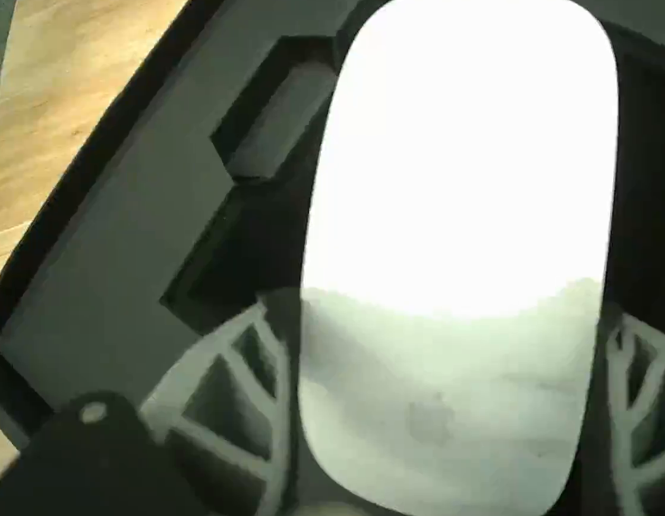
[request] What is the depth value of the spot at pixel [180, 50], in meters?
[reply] It's 0.17 m away.
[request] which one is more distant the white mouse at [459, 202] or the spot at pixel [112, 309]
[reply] The spot at pixel [112, 309], it's more distant.
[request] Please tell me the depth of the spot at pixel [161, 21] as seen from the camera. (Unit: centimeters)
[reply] About 38 cm from the camera.
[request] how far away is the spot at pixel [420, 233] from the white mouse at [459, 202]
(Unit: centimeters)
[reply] Straight line: 1 cm.
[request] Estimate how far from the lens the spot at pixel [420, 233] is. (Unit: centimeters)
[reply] I'd estimate 11 cm.
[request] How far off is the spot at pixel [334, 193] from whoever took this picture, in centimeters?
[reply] Looks like 11 cm.
